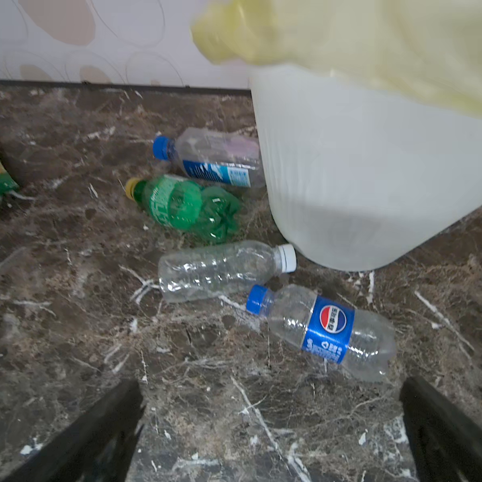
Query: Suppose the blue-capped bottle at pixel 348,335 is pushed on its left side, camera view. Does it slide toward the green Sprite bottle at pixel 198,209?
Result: No.
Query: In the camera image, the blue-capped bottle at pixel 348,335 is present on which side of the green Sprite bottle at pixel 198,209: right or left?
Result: Right.
